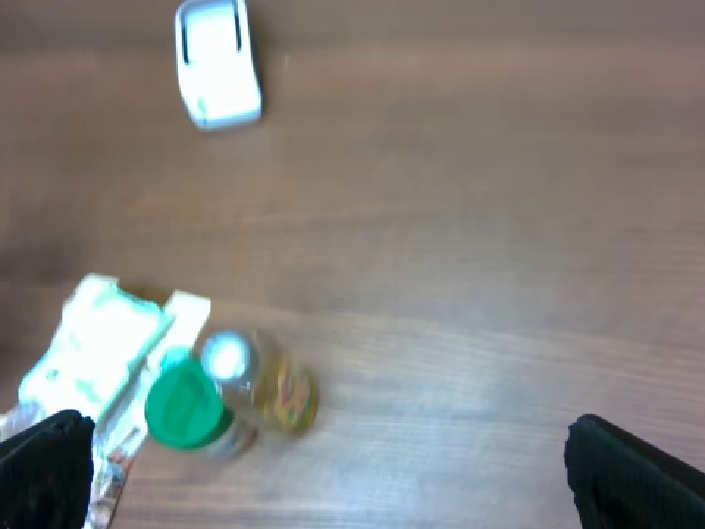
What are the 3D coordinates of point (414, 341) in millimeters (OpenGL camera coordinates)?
(57, -70, -435)

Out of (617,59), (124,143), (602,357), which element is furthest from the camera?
(124,143)

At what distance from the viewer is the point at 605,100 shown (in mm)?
519

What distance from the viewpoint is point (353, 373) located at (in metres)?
0.431

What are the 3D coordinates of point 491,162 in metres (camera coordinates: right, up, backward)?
(0.147, 0.108, -0.506)

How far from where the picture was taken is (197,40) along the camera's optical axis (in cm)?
54.8

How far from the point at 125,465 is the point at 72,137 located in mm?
440

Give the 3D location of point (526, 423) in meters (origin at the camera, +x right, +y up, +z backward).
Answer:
(0.142, -0.130, -0.392)

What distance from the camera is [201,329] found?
47.2cm

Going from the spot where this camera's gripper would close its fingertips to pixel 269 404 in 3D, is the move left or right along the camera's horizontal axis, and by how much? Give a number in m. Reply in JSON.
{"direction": "left", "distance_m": 0.055}

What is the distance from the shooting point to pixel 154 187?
0.563m

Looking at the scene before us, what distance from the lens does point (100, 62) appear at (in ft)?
2.249

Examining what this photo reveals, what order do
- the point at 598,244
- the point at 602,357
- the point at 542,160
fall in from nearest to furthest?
the point at 602,357
the point at 598,244
the point at 542,160

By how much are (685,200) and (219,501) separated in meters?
0.505

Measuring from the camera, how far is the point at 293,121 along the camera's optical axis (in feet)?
1.887

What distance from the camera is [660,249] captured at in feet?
1.440

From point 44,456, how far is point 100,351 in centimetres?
40.3

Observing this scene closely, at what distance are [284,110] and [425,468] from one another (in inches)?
16.93

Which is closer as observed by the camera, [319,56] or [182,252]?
[182,252]

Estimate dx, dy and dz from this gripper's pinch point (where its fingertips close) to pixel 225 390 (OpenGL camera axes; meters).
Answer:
(-0.077, -0.044, -0.201)

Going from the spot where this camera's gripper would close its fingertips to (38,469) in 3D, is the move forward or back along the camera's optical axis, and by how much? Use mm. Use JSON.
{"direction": "back", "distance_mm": 21}

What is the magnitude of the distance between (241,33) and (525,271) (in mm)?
409

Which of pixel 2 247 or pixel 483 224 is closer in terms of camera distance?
pixel 483 224

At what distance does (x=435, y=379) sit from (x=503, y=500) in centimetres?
10.5

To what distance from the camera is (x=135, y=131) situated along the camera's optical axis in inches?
24.04

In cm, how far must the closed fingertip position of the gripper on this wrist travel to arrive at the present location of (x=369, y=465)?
32.9

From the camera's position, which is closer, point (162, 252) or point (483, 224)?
point (483, 224)
